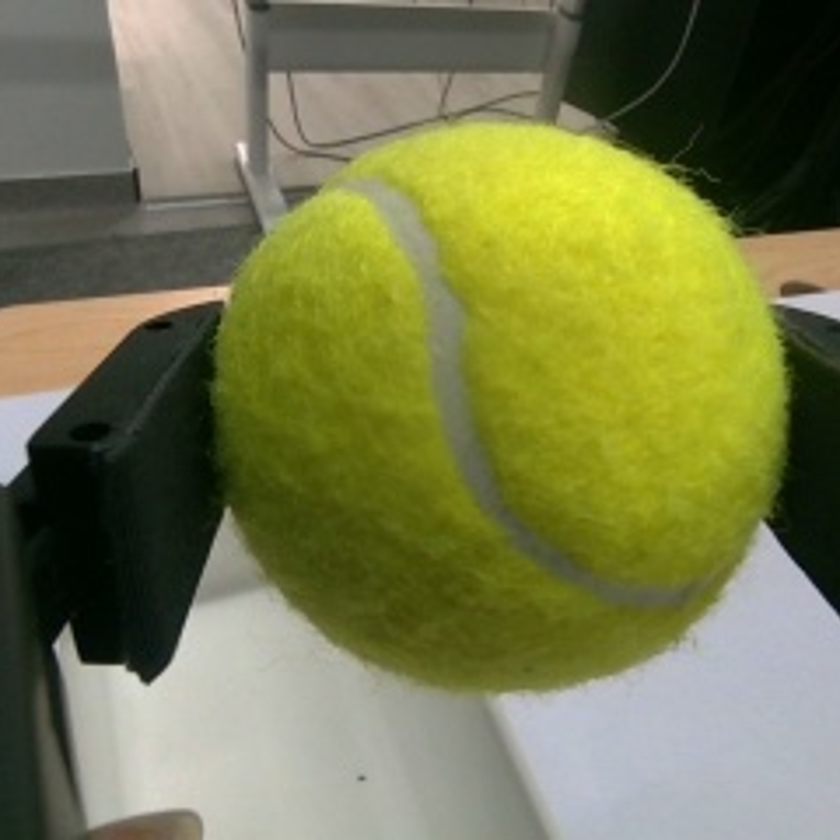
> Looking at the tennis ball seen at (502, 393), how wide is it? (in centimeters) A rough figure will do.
In reality, the tennis ball seen at (502, 393) is 5 cm wide.
